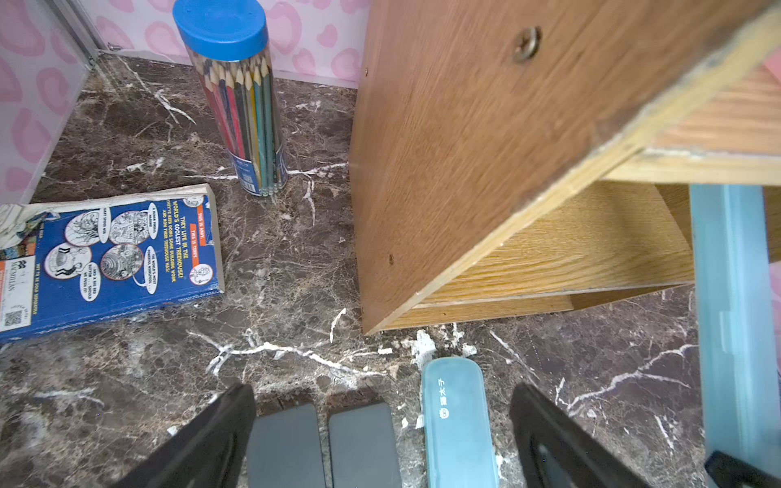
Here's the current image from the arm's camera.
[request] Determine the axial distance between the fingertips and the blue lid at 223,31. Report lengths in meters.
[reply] 0.20 m
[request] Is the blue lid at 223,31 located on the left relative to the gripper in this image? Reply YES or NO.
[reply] YES
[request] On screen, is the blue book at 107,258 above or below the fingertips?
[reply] Above
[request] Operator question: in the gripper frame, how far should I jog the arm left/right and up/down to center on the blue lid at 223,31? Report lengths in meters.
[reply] Left: 0.12 m / up: 0.13 m
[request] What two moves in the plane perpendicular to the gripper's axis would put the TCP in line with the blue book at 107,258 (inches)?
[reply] Left: 12 in / down: 2 in
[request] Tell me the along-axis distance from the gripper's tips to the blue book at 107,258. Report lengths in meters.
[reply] 0.19 m
